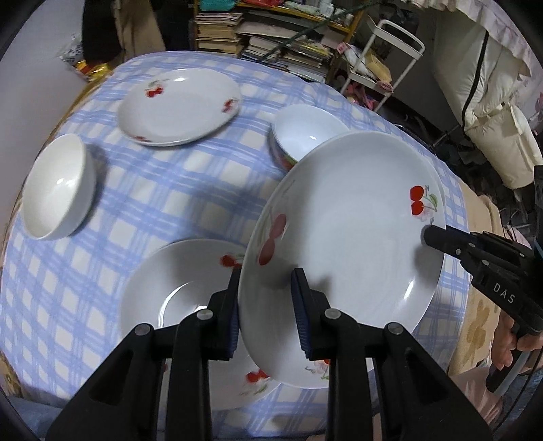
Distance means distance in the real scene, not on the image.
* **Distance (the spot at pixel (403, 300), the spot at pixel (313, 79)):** 1.014 metres.
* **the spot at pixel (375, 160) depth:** 0.125 metres.
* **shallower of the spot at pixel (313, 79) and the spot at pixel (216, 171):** The spot at pixel (216, 171).
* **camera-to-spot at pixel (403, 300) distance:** 0.156 metres.
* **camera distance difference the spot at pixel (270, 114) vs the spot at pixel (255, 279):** 0.176 metres.
